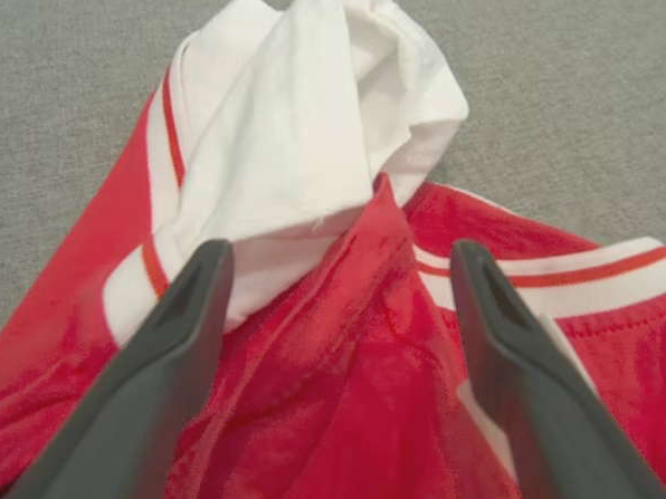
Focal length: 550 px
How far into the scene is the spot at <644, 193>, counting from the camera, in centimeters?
19.4cm.
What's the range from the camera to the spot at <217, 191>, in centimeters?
13.6cm.
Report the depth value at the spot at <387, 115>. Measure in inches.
6.2in.
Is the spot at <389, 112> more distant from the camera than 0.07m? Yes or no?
Yes.
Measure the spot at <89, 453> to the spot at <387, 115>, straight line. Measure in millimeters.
119mm.
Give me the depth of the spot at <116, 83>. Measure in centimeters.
20.2cm.
